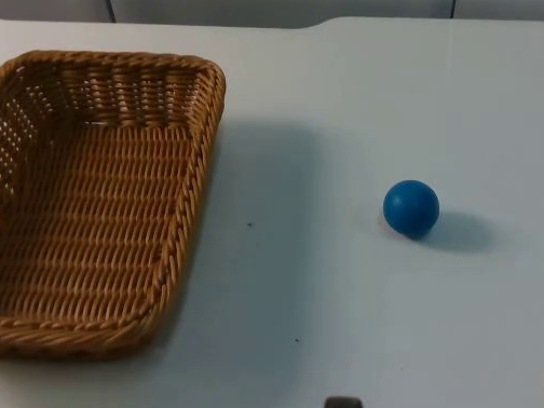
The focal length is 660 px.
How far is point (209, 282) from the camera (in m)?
0.50
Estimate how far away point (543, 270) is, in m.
0.50
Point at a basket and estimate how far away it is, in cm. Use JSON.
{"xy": [192, 219], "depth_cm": 48.4}
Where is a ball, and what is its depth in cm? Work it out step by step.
Location: (411, 206)
Endpoints: (385, 195), (437, 221)
Span in pixels = √((437 − 385)² + (221 − 195)²) = 58 px
True span ≈ 4.5 cm
Distance = focal length × true span / span in pixels = 660 × 4.5 / 58 = 51.2 cm
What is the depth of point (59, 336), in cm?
41.9
